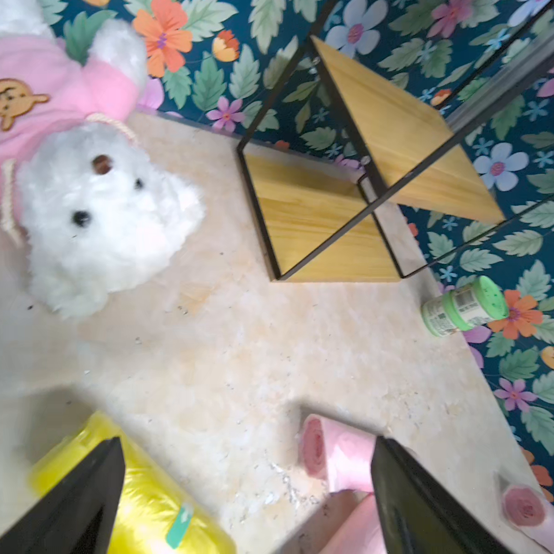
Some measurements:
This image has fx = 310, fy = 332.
A gripper starting at the camera moves straight at a fixed speed. Which of the long yellow roll near (162, 522) or the pink roll near (334, 445) takes less time to reach?
[1] the long yellow roll [2] the pink roll
[1] the long yellow roll
Which sits closer to the frame's right border: the pink roll near (334, 445) or the long yellow roll near (162, 522)?
[1] the pink roll [2] the long yellow roll
[1] the pink roll
